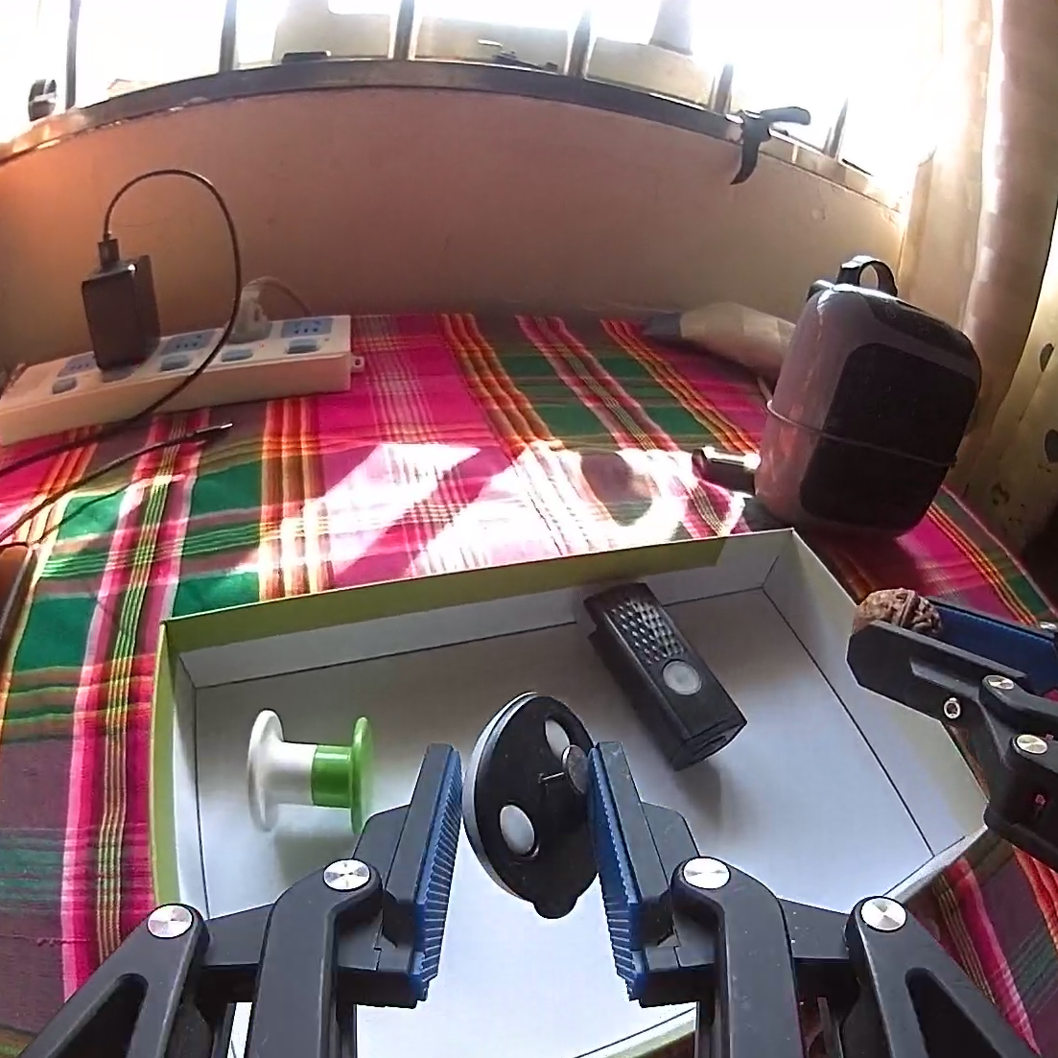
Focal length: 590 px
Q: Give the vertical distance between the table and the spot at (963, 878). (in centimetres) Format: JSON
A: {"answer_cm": 0.0}
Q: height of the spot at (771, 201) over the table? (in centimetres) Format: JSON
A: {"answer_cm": 14.8}
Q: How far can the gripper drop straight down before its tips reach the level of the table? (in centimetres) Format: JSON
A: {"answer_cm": 4.8}
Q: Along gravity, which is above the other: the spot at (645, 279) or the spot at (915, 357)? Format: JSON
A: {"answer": "spot at (915, 357)"}
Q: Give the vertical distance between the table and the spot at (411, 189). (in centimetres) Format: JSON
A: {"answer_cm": 10.4}
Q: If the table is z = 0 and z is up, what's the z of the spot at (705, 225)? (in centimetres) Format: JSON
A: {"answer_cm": 10.5}
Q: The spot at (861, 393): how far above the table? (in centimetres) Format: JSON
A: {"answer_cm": 8.9}
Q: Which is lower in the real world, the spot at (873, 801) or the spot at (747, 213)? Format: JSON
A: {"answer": "spot at (873, 801)"}
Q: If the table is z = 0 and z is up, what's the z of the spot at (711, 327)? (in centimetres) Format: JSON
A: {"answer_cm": 2.8}
